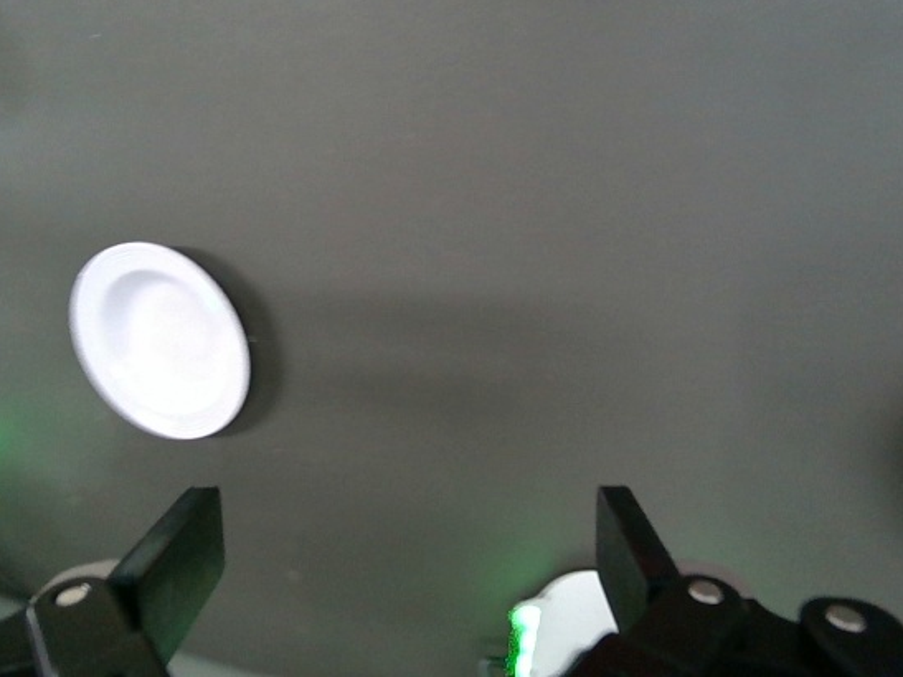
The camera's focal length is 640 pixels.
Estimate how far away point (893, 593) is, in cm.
53.0
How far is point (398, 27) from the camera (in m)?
0.526
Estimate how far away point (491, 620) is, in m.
0.676
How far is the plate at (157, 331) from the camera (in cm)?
66.7
